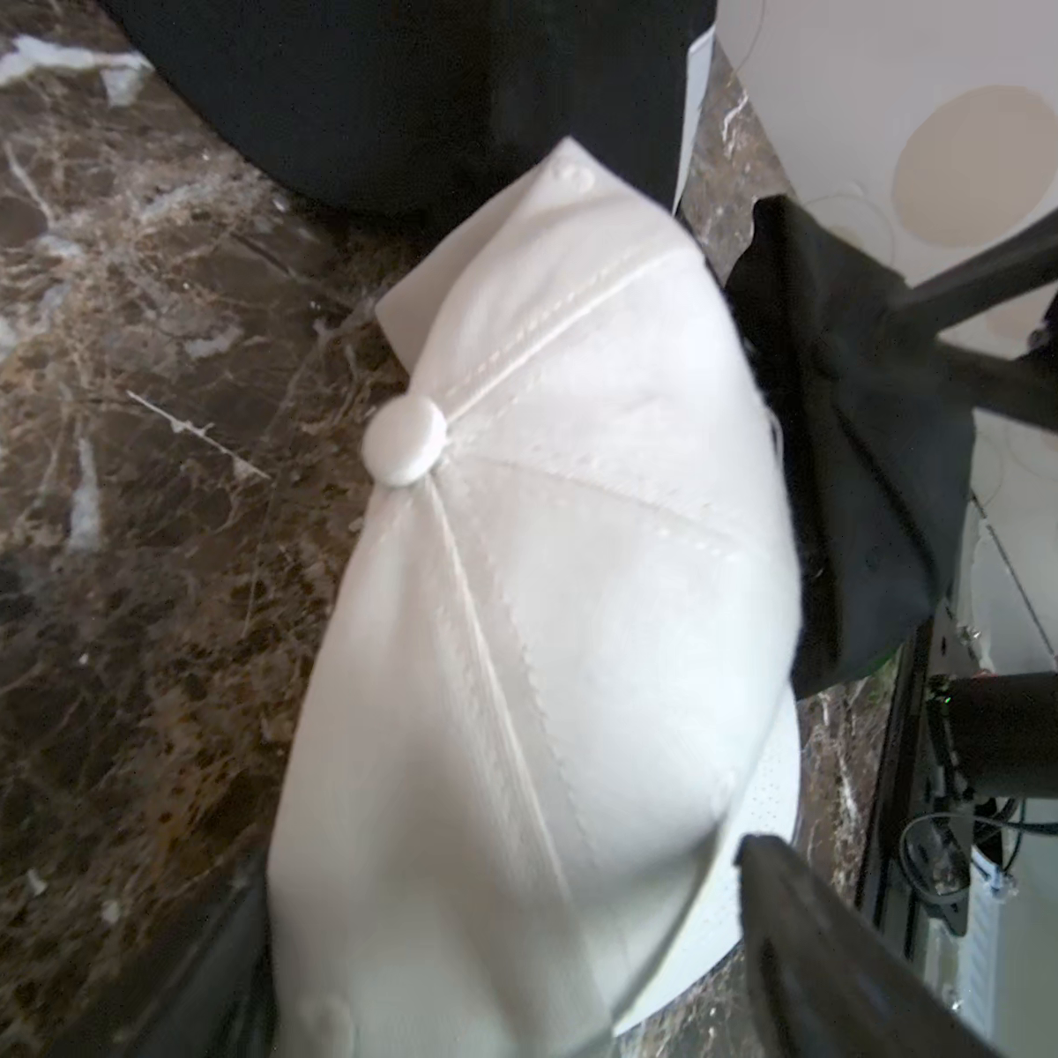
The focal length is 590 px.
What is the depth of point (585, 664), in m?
0.082
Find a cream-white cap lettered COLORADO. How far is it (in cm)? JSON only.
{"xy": [550, 670], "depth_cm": 8.1}
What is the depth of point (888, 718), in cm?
33.7
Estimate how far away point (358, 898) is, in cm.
7.8
